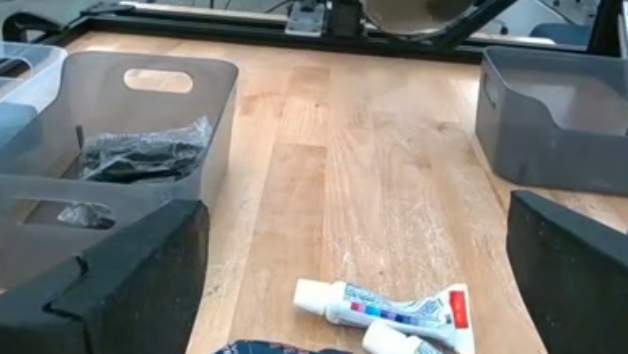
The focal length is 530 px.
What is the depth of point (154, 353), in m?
0.08
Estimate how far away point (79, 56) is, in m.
0.43
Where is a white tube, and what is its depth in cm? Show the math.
Location: (431, 317)
Edges: (323, 315), (468, 319)
Span in the image = √((468 - 323)² + (319 - 315)²) = 145 px
Real span ≈ 8.2 cm
Distance = focal length × real span / span in the image = 530 × 8.2 / 145 = 30.0 cm
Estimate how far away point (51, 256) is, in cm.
30.4
